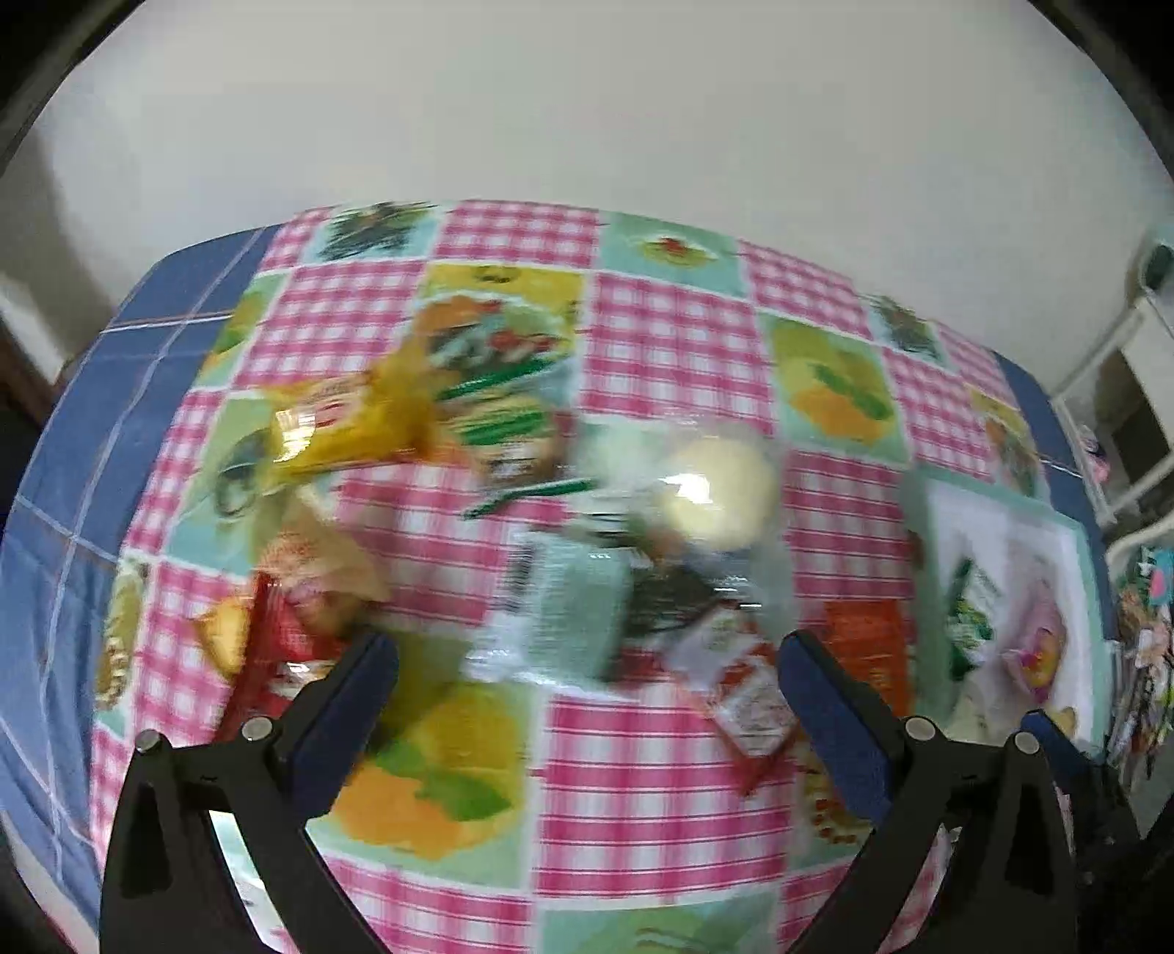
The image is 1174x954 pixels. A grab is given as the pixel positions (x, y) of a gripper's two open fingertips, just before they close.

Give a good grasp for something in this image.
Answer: [[471, 604], [642, 630]]

